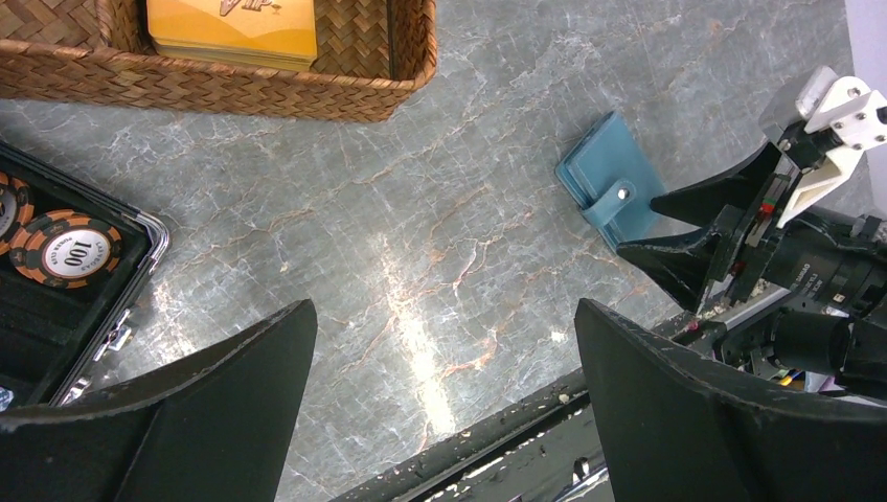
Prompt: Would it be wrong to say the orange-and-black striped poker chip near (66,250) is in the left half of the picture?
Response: no

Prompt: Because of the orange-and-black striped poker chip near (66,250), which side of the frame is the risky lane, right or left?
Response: left

